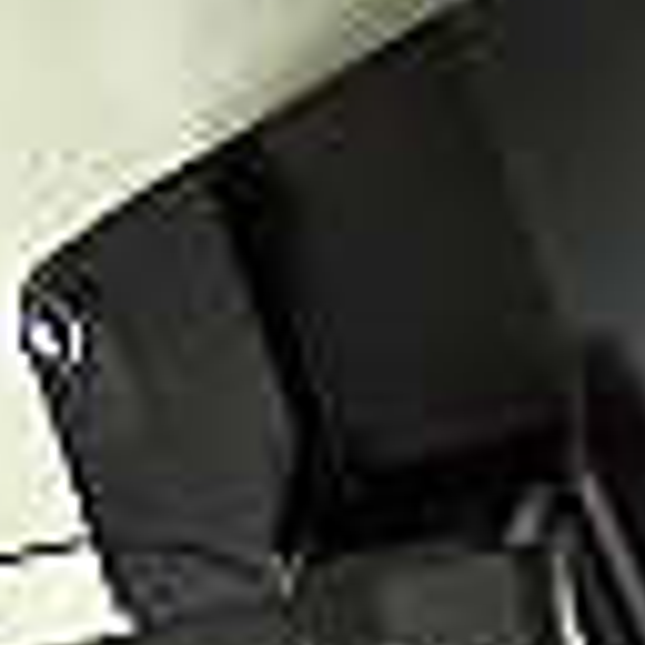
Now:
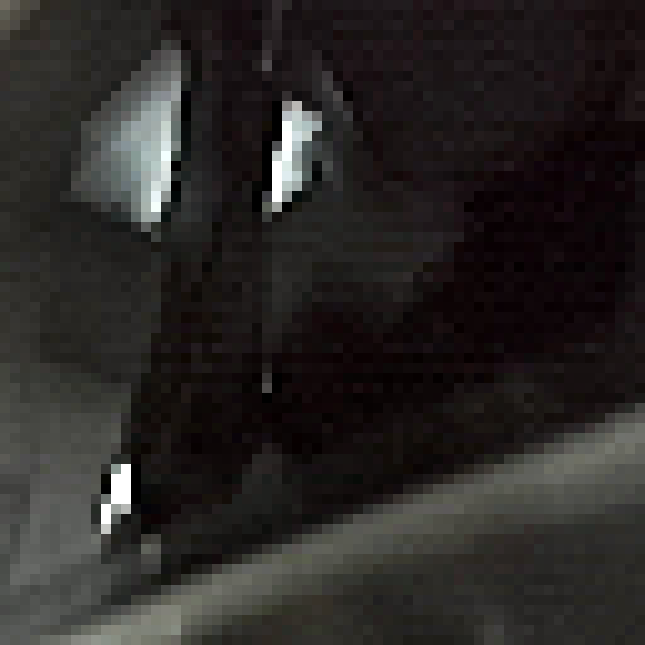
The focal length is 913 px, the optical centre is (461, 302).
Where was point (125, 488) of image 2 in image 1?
out of view
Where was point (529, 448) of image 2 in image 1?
out of view
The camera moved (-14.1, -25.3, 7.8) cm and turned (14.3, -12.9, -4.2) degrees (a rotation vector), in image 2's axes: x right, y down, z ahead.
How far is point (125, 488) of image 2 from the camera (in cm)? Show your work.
Same point in image 1: out of view, so can't triangulate
Depth: about 11.9 cm
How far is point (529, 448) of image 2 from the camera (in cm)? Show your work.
Same point in image 1: out of view, so can't triangulate
Depth: about 7.9 cm
